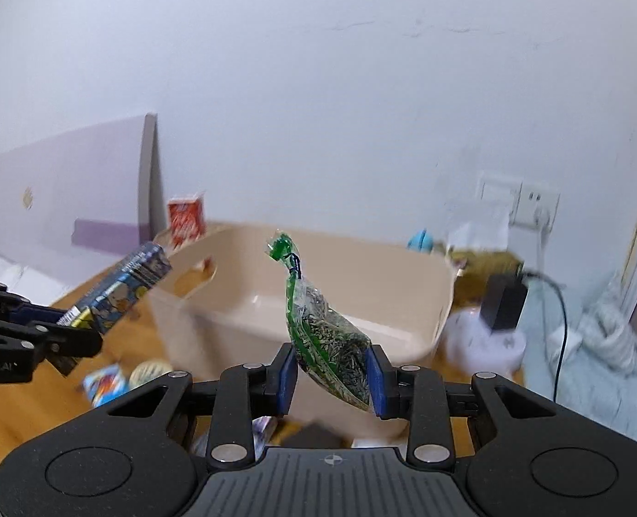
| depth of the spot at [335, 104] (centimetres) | 64.8 |
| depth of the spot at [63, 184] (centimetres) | 91.2 |
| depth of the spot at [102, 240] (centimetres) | 88.2 |
